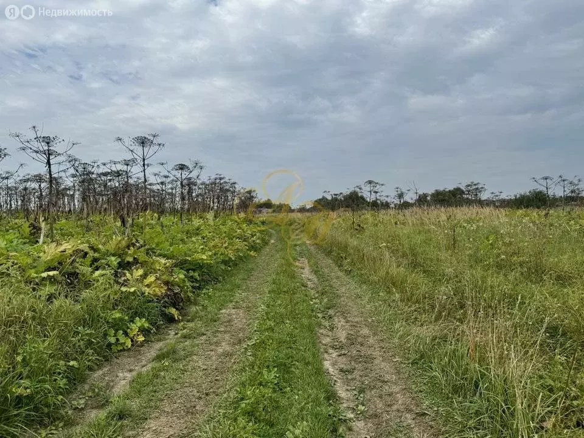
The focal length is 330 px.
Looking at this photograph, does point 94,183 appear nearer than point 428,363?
No

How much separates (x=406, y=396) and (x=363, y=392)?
0.46m

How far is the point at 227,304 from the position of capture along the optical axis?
6.88 m

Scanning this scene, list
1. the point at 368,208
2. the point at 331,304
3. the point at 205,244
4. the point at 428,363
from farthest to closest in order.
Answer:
the point at 368,208, the point at 205,244, the point at 331,304, the point at 428,363

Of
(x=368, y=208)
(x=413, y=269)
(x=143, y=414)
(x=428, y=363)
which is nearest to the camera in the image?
(x=143, y=414)

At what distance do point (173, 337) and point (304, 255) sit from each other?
8.29 meters

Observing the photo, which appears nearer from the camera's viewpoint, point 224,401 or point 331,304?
point 224,401

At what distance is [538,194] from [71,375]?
40866mm

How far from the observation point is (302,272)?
32.7 feet

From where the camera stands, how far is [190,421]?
127 inches

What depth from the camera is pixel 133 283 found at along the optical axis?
5699mm

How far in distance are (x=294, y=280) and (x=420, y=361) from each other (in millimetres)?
4697

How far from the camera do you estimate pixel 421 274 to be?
751cm

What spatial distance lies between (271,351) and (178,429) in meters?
1.57

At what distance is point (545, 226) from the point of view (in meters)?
10.8

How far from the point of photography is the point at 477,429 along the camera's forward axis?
9.73ft

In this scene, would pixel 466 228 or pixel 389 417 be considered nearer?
pixel 389 417

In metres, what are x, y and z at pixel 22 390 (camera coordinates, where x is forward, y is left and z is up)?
(3.12, 2.51, -1.60)

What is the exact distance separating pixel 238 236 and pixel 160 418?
36.7 ft

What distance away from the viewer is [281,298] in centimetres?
692

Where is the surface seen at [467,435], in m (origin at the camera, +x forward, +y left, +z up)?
(2.86, -1.50, -1.85)

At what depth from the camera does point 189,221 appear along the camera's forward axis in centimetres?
1781

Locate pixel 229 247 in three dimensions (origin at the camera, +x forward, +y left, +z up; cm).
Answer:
(1112, 207, -94)
